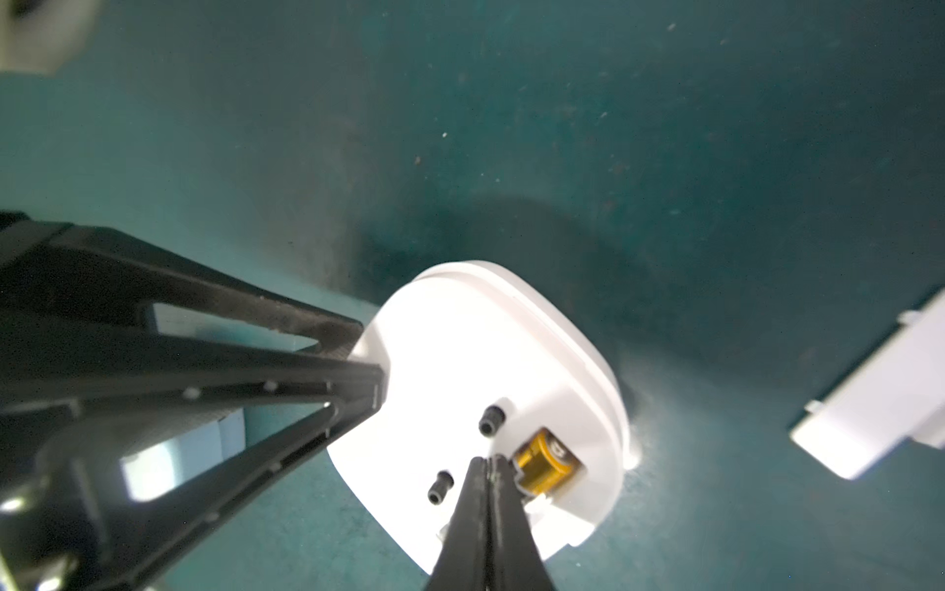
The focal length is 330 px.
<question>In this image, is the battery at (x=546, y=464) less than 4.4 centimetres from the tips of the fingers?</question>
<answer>Yep</answer>
